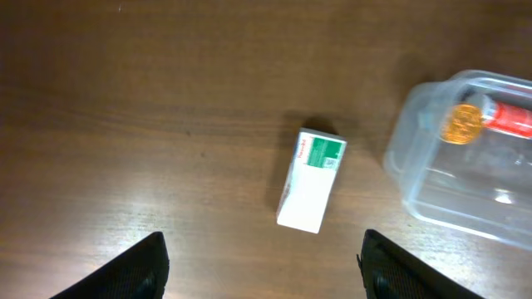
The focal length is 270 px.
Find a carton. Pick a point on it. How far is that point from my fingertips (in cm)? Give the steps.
Where the fingertips would meet: at (264, 245), depth ≈ 9.5 cm
Carton: at (312, 191), depth ≈ 31.3 cm
Forward = object depth − fingertip depth = 31.3 − 9.5 = 21.8 cm
Right of the fingertips ≈ 5.3 cm
Down from the fingertips ≈ 1.4 cm
Straight-line distance = √(forward² + right² + down²) = √(21.8² + 5.3² + 1.4²) = 22.5 cm
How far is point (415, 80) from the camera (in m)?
0.300
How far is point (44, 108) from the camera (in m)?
0.344
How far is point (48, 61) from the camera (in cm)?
32.7
